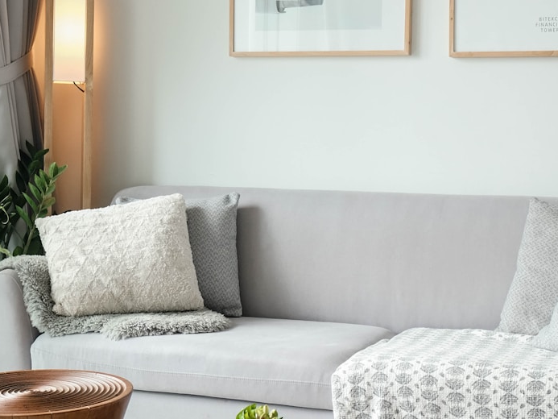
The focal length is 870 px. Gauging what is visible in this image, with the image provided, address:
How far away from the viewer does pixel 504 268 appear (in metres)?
2.76

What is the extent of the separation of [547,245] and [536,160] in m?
0.49

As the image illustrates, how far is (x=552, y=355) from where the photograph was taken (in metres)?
2.26

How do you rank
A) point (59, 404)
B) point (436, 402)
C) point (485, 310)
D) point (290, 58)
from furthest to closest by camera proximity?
point (290, 58) → point (485, 310) → point (436, 402) → point (59, 404)

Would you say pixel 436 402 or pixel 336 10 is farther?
pixel 336 10

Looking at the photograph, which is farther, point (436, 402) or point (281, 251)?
point (281, 251)

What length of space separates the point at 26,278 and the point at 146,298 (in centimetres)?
36

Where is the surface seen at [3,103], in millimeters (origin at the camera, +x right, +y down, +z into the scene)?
(-1015, -392, 3321)

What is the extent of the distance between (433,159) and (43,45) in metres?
1.65

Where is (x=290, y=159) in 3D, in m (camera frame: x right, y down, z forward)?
(0.04, -0.19, 3.34)

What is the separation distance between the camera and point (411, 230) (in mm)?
2896

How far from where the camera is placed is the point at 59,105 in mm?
3687

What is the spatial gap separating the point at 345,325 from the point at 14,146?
1466 millimetres

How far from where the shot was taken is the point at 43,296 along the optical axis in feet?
9.03

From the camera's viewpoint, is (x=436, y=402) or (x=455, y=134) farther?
(x=455, y=134)

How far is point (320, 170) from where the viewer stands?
3295 mm

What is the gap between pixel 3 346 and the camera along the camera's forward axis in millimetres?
2733

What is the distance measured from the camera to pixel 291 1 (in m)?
3.29

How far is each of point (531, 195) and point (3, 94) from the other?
197 centimetres

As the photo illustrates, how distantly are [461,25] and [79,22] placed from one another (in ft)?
5.02

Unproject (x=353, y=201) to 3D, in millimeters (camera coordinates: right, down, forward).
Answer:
(262, -30, 3022)

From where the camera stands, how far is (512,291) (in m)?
2.63

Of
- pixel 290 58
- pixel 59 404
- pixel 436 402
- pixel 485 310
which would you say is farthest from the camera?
pixel 290 58
